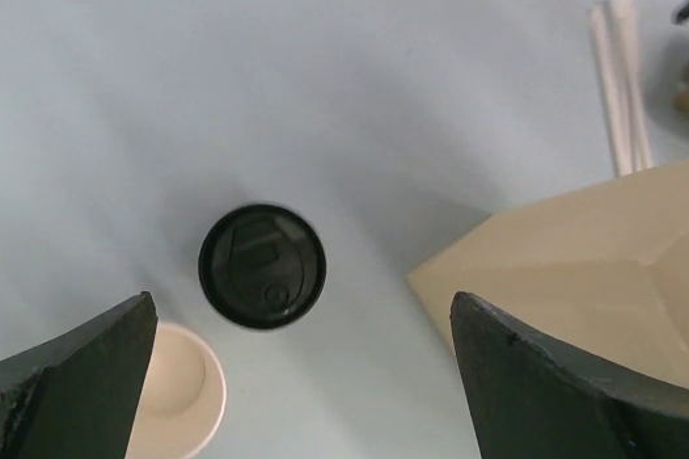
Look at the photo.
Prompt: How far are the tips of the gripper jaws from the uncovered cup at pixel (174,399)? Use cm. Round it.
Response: 26 centimeters

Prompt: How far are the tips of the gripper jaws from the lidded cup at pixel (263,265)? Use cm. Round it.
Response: 20 centimeters

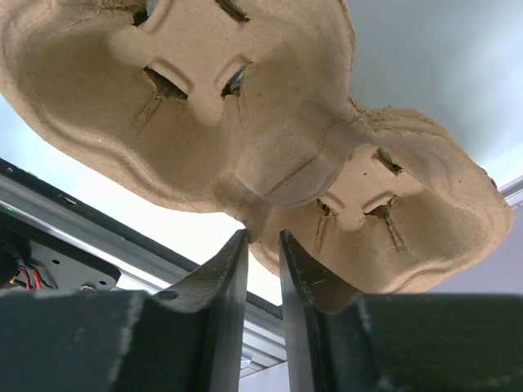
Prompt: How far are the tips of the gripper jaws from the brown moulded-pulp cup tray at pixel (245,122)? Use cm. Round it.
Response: 5 centimeters

